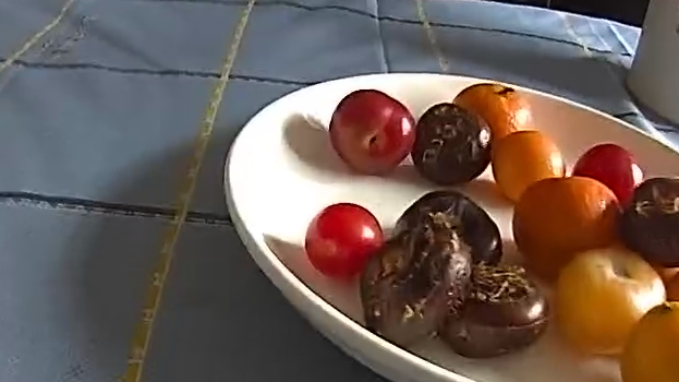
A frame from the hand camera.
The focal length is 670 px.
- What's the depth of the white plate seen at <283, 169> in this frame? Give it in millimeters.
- approximately 298 millimeters
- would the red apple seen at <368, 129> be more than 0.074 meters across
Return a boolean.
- false
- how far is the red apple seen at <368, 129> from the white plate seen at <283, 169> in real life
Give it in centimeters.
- approximately 4.5 centimeters
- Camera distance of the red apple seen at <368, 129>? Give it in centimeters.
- approximately 30.7 centimeters
